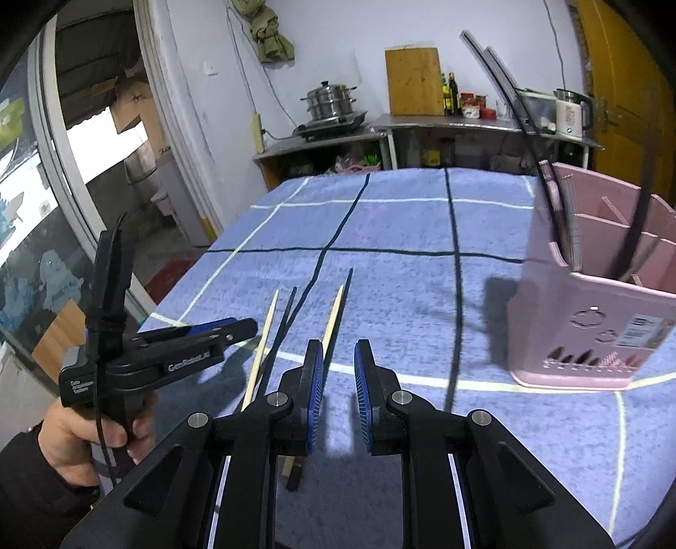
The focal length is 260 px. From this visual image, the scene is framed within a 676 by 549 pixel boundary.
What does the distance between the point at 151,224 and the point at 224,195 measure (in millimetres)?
2610

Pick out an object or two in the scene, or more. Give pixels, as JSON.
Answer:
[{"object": "holder", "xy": [600, 304]}]

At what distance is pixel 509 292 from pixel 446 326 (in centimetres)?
8.0

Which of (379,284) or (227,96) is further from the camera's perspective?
(227,96)

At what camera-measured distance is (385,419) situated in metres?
0.070

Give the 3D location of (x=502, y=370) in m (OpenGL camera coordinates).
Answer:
(0.130, -0.067, -0.165)

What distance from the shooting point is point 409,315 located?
0.755 ft

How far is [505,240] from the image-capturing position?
27.3cm

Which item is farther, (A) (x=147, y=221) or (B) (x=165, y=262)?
(A) (x=147, y=221)

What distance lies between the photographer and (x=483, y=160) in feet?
3.845

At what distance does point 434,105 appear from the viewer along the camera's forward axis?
3.615 ft

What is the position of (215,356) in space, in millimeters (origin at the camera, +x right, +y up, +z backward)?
(-81, -48, -157)

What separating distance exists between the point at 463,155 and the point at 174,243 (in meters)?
2.607

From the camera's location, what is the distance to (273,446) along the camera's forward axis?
2.46 inches

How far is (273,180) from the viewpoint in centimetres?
139.8

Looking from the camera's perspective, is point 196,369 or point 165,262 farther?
point 165,262

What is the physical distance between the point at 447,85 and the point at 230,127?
118.4 cm

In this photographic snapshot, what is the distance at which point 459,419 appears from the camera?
68mm
